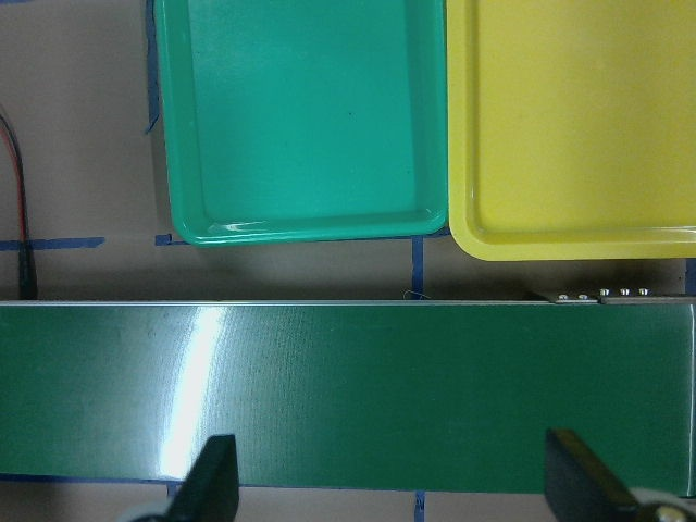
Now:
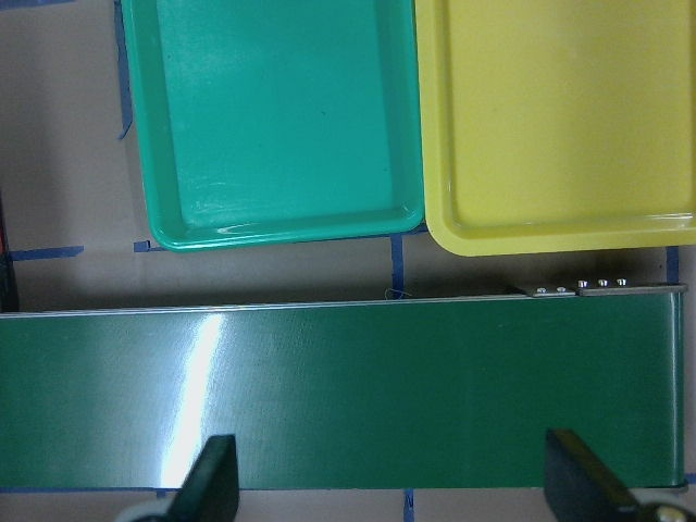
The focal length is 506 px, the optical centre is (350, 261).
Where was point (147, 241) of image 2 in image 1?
[168, 235]
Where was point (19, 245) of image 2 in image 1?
[40, 234]
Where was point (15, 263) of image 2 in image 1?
[36, 252]
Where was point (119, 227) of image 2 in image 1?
[141, 220]
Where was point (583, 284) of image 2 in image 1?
[605, 292]
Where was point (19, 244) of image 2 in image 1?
[41, 232]
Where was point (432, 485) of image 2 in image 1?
[446, 487]
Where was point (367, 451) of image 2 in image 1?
[383, 451]
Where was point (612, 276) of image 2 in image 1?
[634, 286]
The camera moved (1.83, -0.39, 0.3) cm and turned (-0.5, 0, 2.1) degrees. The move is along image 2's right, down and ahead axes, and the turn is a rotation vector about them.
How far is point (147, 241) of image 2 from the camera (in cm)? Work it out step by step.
In image 1: (168, 235)
Lens distortion: small
Corrected for the turn = (168, 235) rotated by (0.5, 0, -2.1) degrees = (167, 237)
Disparity in x = 167 - 147 = 20 px
Pixels from centre = 167 - 350 = -183 px
Depth = (focal length * move right - pixels from centre * move ahead) / disparity = (506 * 1.83 - (-183) * 0.3) / 20 = (925.98 - (-54.9)) / 20 = 980.88 / 20 = 49.0 cm
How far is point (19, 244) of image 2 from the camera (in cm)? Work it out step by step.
In image 1: (41, 232)
Lens distortion: small
Corrected for the turn = (41, 232) rotated by (0.5, 0, -2.1) degrees = (40, 239)
Disparity in x = 40 - 19 = 21 px
Pixels from centre = 40 - 350 = -310 px
Depth = (focal length * move right - pixels from centre * move ahead) / disparity = (506 * 1.83 - (-310) * 0.3) / 21 = (925.98 - (-93)) / 21 = 1018.98 / 21 = 48.5 cm
